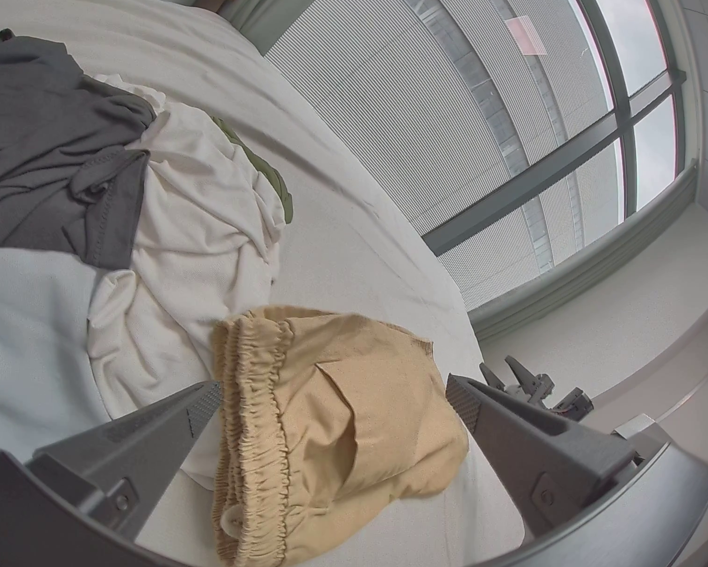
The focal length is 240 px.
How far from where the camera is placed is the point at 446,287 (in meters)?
1.13

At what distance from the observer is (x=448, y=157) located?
1140 mm

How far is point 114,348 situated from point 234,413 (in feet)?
0.23

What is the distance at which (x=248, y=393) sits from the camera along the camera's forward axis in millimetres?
106

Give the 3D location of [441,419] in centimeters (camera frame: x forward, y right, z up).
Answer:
(35.8, 14.5, -22.0)

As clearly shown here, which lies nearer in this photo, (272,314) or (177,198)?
(177,198)

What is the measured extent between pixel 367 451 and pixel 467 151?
55.23 inches

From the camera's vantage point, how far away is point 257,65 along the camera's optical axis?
0.54 metres

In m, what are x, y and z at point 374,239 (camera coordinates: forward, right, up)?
(0.557, 0.049, 0.103)

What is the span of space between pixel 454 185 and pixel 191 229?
141.5 centimetres

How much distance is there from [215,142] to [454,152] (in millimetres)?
1266

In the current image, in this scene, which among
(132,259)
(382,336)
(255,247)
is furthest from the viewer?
(382,336)

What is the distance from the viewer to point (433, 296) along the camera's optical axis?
79.8 cm

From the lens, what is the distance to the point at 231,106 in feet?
1.00

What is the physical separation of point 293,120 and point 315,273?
1.516ft

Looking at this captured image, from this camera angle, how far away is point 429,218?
1.39 metres

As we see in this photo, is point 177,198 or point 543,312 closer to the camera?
point 177,198

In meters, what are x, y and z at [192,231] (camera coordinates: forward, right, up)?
(0.134, -0.105, 0.033)

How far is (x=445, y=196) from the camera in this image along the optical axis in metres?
1.30

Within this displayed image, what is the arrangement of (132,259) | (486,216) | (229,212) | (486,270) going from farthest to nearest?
(486,270)
(486,216)
(229,212)
(132,259)

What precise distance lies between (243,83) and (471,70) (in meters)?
1.06

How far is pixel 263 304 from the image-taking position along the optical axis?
0.586 feet
